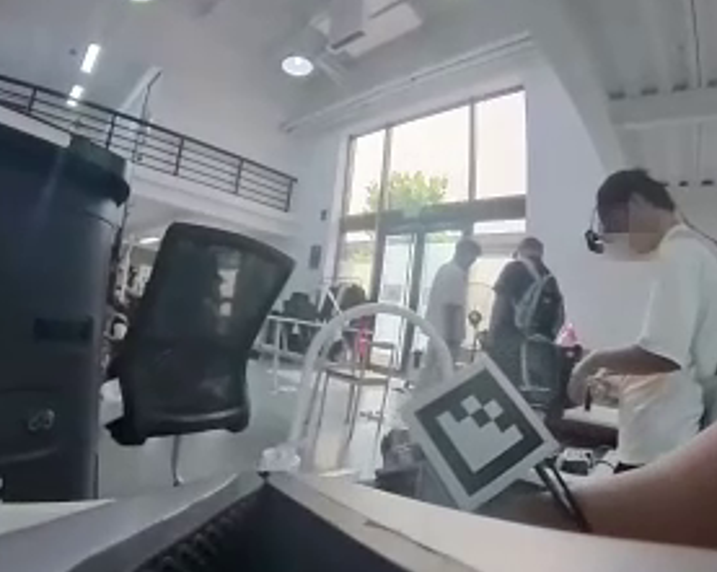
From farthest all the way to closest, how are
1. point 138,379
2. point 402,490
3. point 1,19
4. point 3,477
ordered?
1. point 1,19
2. point 138,379
3. point 3,477
4. point 402,490

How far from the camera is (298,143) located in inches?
262.07

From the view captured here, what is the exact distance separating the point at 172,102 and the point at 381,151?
3.422 m

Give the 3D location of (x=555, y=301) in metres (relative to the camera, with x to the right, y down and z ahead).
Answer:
(1.303, 0.104, 2.579)

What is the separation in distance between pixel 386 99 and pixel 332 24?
4.565 ft

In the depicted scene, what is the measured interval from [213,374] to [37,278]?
698 millimetres

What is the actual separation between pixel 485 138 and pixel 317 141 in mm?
2794

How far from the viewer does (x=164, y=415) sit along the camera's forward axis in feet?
3.020

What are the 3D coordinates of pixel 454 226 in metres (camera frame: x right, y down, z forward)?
(1.313, -0.799, 5.393)

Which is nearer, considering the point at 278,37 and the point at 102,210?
the point at 102,210

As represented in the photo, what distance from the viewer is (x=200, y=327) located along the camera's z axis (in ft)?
3.365

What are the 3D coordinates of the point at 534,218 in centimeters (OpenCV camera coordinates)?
(207.7, -76.6, 456.9)

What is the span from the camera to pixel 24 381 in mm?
453

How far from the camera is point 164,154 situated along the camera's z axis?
5.354m

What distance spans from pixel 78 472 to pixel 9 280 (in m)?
0.393

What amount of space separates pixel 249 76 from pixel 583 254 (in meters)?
5.643

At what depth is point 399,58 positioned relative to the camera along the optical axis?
202.71 inches

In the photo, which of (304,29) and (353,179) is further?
(353,179)

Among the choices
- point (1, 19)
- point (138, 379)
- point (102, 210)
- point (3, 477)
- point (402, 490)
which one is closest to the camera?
point (402, 490)

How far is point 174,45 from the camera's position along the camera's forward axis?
5024 millimetres

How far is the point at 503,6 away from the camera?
13.934 ft

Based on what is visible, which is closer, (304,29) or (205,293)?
(205,293)

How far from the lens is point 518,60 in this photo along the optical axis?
15.028 ft
